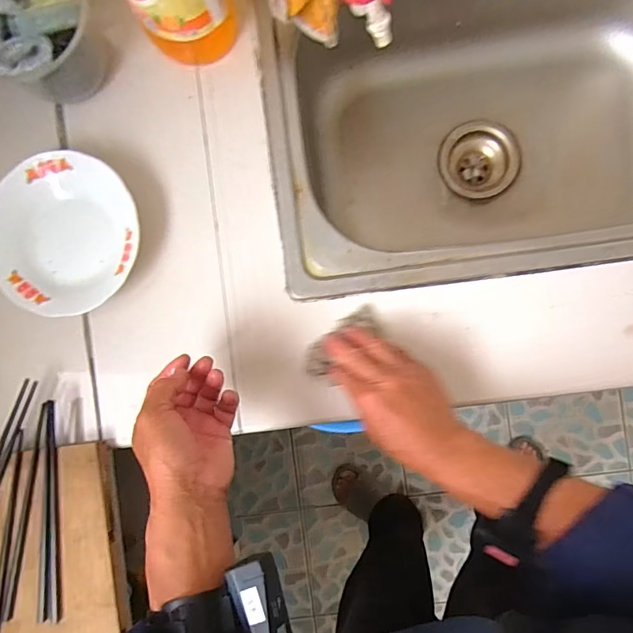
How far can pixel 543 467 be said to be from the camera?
354 millimetres

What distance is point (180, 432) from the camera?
0.373 meters

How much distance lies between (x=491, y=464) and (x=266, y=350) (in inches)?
10.39

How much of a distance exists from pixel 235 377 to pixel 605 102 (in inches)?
23.69

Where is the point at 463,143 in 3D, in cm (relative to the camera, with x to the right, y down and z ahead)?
(20.9, -23.6, 68.9)

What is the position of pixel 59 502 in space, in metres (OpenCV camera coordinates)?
(-0.281, 0.206, 0.488)

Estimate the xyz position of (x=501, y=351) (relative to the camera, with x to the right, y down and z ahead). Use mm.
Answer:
(203, 43, 499)

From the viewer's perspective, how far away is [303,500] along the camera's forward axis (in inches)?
48.38

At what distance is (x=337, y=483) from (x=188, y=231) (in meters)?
0.904

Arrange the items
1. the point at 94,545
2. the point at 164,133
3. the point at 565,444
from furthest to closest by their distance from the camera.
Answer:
the point at 565,444 > the point at 164,133 > the point at 94,545

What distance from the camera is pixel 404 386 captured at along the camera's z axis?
1.355 ft

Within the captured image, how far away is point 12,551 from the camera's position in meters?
0.481

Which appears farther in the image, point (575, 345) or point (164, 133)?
point (164, 133)

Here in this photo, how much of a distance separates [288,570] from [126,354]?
982 millimetres

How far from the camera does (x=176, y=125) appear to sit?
1.837ft

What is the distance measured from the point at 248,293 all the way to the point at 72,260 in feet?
0.662

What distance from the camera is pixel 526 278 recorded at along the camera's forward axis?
50.3 centimetres

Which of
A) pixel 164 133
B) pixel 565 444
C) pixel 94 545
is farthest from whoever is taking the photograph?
pixel 565 444

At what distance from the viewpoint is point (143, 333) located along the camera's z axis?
1.714 ft

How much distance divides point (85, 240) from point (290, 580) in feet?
3.590

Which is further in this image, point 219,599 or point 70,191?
point 70,191

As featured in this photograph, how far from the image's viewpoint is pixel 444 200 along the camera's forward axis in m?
0.677
